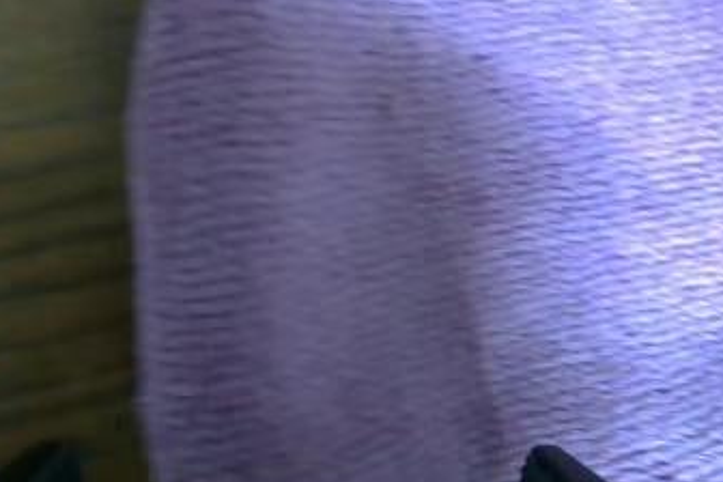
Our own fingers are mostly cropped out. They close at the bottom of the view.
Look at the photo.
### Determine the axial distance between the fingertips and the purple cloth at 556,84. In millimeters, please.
About 39 mm along the axis.

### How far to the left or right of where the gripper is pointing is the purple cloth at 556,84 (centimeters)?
From here, 4.3 cm right.

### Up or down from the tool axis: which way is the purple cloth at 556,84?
Shift up.

